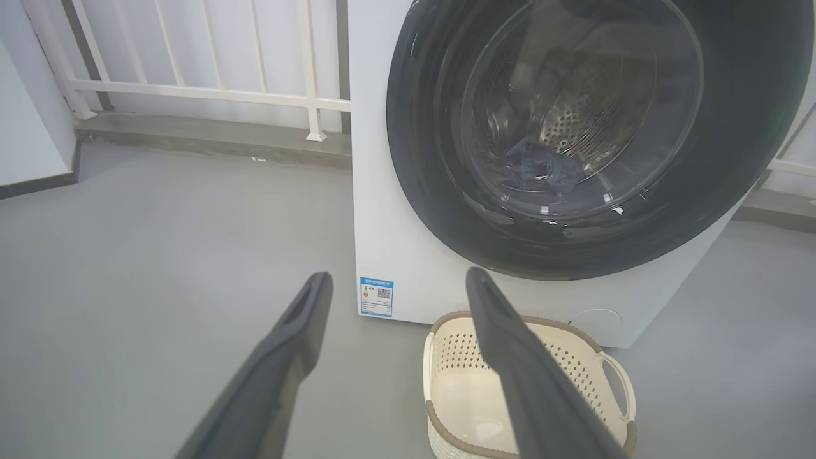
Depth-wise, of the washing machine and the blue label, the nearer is the washing machine.
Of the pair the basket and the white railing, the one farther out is the white railing.
